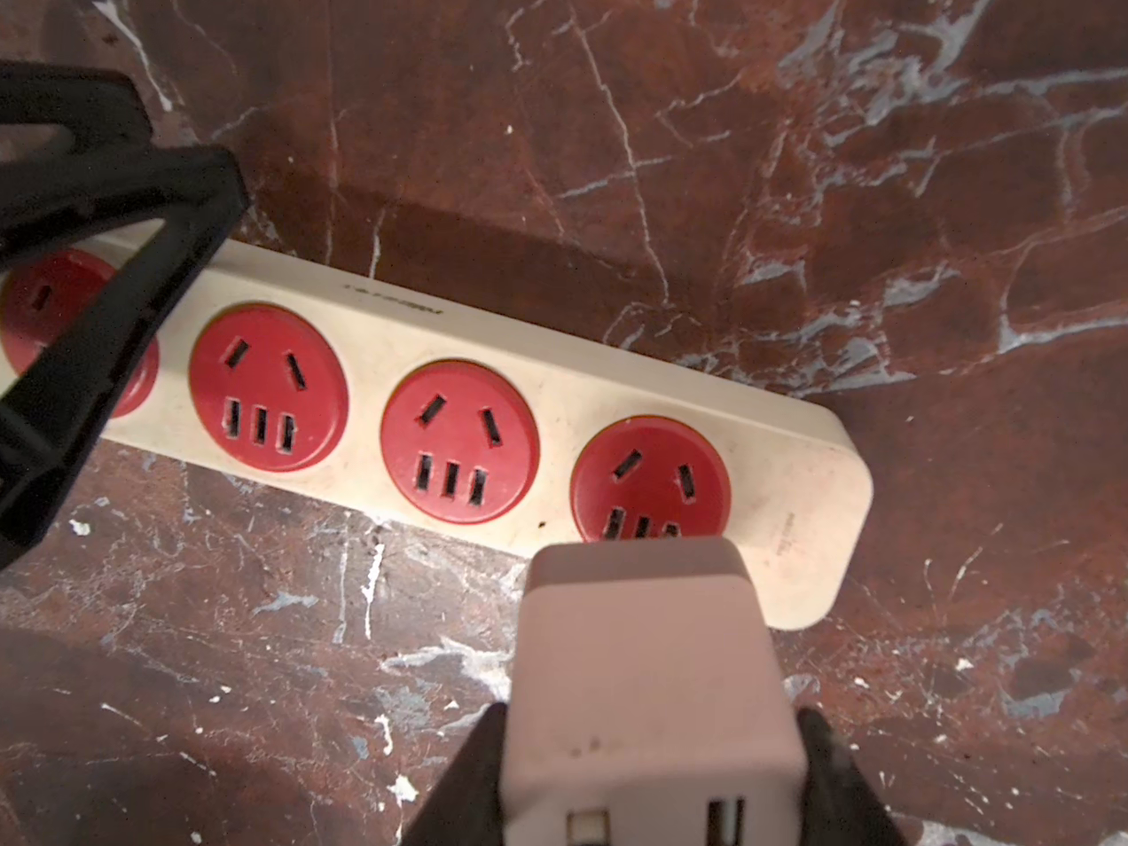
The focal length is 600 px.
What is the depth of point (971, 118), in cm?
14.0
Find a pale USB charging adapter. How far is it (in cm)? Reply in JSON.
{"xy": [652, 752], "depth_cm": 7.7}
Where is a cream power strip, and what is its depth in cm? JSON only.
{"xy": [427, 412], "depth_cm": 13.4}
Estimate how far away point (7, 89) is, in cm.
11.2
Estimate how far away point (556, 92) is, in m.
0.14
